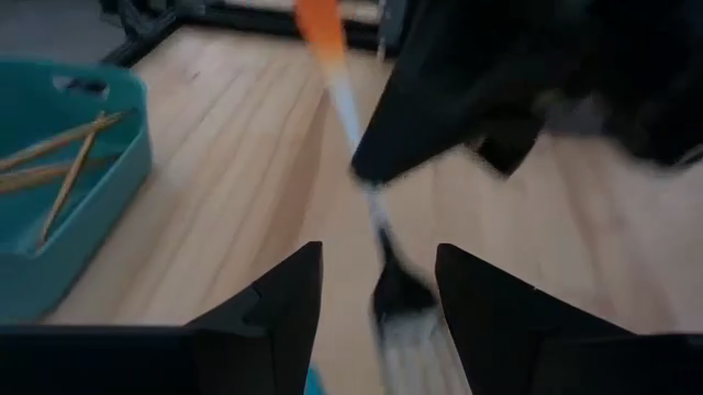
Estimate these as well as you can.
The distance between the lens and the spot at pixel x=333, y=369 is 0.22 meters.
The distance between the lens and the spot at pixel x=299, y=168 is 0.35 meters.
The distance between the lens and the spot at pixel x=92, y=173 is 0.30 meters.
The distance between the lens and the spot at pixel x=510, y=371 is 0.07 meters.
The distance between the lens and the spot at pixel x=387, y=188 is 0.34 meters.
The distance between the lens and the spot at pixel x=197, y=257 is 0.27 meters.
